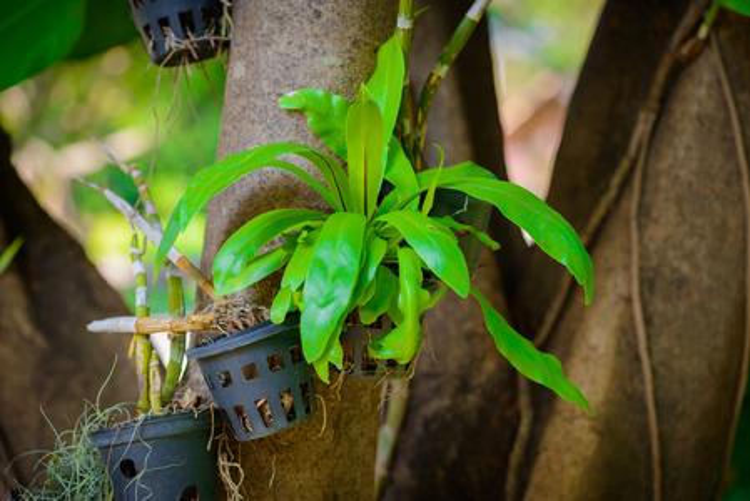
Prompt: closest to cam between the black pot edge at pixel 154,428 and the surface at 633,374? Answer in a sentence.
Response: In the depth comparison of the black pot edge at pixel 154,428 and the surface at 633,374, the closer one is the black pot edge at pixel 154,428.

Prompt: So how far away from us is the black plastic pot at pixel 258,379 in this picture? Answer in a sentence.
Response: The depth of the black plastic pot at pixel 258,379 is 107.9cm.

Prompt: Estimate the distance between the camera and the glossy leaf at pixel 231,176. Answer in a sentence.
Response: From the lens, the glossy leaf at pixel 231,176 is about 106.1cm away.

